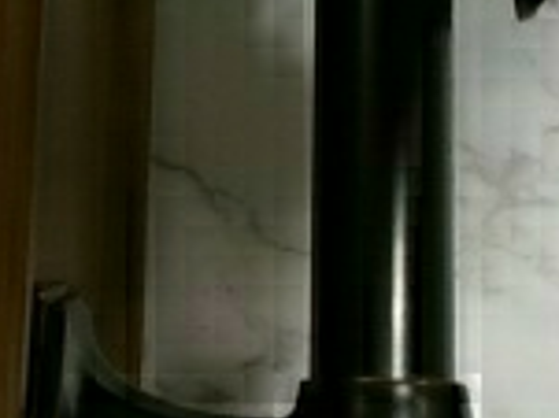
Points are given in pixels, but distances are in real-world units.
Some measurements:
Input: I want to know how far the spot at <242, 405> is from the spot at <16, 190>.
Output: Approximately 13.3 cm
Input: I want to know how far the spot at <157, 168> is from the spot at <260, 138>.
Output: Approximately 2.4 cm
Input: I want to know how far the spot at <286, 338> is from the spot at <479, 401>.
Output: Approximately 4.3 cm
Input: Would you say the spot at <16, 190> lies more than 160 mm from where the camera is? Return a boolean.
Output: False
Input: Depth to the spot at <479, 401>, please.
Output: Approximately 24.2 cm
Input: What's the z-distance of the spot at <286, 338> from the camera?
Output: Approximately 24.4 cm
